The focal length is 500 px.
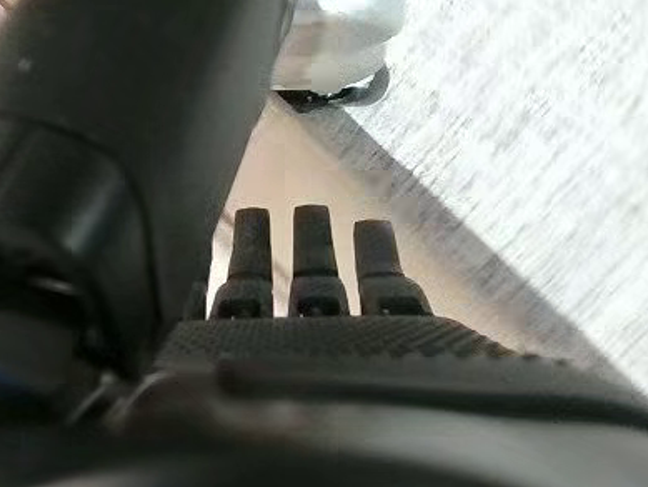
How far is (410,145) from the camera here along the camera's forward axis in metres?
0.507

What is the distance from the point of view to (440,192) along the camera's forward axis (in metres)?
0.514

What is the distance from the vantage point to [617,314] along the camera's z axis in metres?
0.524

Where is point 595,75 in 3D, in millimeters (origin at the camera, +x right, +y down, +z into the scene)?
(245, -155, 493)

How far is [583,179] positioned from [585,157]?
0.066ft

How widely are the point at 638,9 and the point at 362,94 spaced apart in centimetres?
25.1

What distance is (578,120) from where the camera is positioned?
498 millimetres

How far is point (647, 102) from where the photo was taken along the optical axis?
496 mm

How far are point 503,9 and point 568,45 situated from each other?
2.64 inches

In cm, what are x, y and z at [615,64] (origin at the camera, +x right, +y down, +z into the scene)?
(26.2, -16.5, 49.1)

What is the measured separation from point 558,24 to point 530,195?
160 millimetres

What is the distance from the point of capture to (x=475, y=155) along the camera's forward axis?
507mm

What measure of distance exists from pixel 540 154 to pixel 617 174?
0.220 feet

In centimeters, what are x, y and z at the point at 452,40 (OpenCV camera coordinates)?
(12.1, -19.5, 49.1)

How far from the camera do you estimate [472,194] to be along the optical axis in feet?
1.683

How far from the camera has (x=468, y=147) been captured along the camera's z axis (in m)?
0.505

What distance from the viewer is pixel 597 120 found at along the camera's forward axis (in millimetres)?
498

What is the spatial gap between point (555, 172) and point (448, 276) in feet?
0.448
